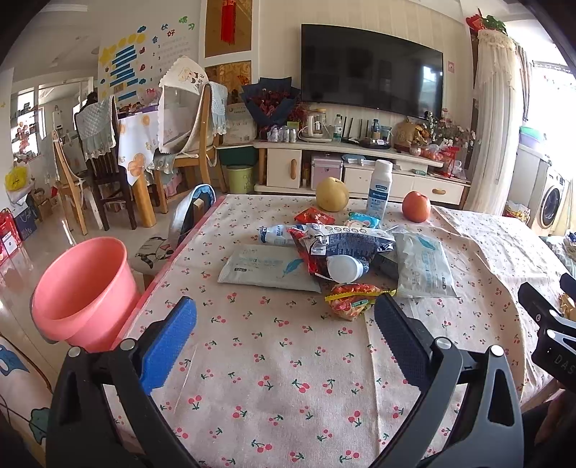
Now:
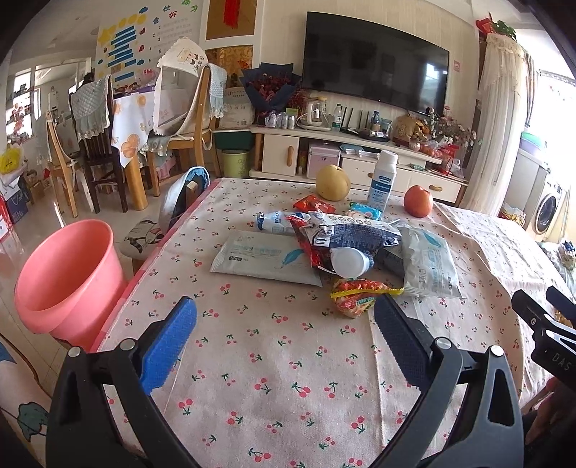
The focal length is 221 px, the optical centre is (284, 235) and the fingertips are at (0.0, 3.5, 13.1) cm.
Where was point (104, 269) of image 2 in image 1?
[119, 283]
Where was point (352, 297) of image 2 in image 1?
[345, 300]
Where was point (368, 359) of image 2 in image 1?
[364, 358]
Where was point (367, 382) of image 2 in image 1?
[363, 378]
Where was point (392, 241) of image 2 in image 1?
[386, 247]
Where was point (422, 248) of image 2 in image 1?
[416, 252]
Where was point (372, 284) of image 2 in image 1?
[365, 287]
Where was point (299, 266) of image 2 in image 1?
[299, 274]
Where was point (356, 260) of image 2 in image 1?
[350, 266]
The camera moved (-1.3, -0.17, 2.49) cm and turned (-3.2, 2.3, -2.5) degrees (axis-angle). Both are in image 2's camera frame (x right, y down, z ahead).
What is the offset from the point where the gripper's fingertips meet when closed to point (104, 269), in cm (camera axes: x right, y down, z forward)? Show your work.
Match in image 1: (119, 283)
Lens distortion: too large to triangulate
Estimated depth: about 21.1 cm
Right of the camera: about -23.1 cm
Down from the camera: about 4.4 cm
From the fingertips = (right, down, depth) - fingertips = (-23.1, 4.4, 21.1) - (0.0, 3.5, 13.1) = (-23.1, 0.9, 8.0) cm
Would the fingertips close on that exact spot? no
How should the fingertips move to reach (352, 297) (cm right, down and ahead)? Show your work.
Match in image 1: (345, 300)
Lens distortion: small
Corrected for the turn = (345, 300) rotated by (3.2, -2.3, 2.5) degrees = (332, 289)
Shift in x = 332 - 352 = -20 px
Pixels from centre = 332 - 284 = 48 px
Depth = (focal length * move right - pixels from centre * move ahead) / shift = (221 * (-1.3) - 48 * 2.49) / (-20) = (-287.3 - 119.52) / (-20) = -406.82 / (-20) = 20.3 cm
Right of the camera: about 6.6 cm
Down from the camera: about 6.1 cm
From the fingertips = (right, down, depth) - fingertips = (6.6, 6.1, 20.3) - (0.0, 3.5, 13.1) = (6.6, 2.6, 7.2) cm
Would the fingertips close on that exact spot? no
